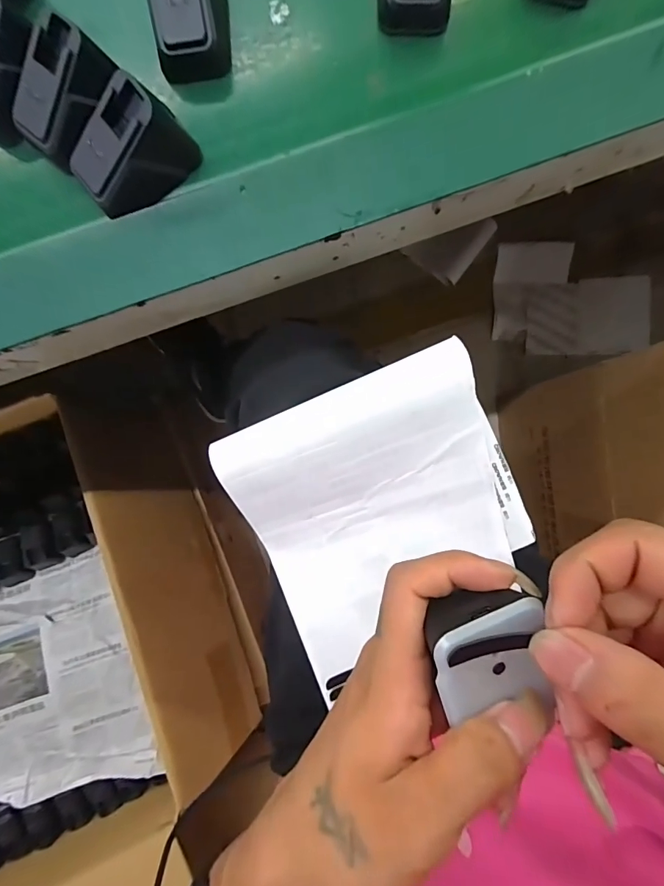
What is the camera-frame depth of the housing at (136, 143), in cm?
23.6
